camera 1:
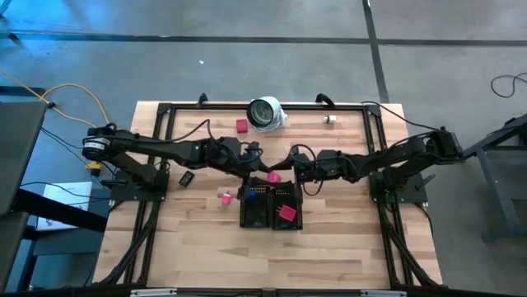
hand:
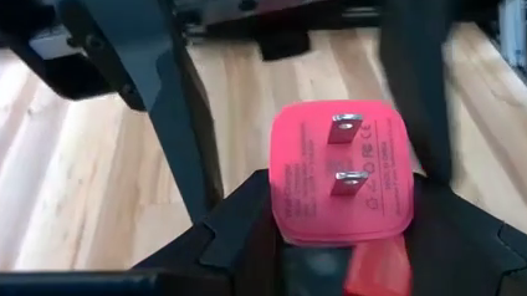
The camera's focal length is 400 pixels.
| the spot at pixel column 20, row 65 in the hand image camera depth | 53.2 cm |
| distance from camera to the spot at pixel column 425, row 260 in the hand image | 8.3 cm |
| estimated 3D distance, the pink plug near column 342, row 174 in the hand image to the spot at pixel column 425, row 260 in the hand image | 2.5 cm |
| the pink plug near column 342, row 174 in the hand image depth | 8.9 cm |
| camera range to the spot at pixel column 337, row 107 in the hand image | 10.5 cm |
